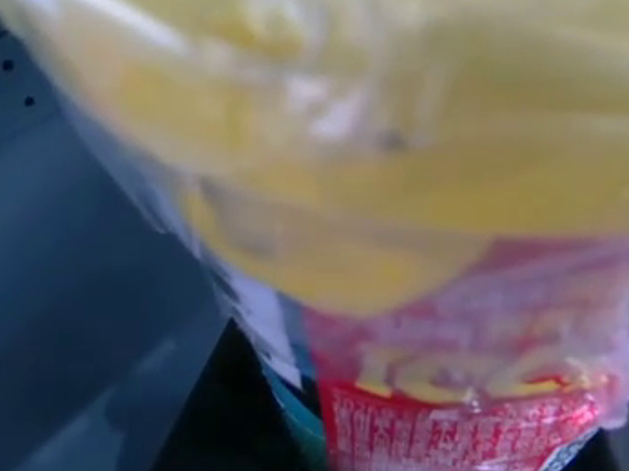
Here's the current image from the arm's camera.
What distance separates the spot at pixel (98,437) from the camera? 23.9 centimeters
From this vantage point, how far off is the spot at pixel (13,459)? 23.4 centimeters
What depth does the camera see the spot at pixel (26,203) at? 30.5 centimeters
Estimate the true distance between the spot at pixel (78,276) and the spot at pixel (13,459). 8.2 centimeters
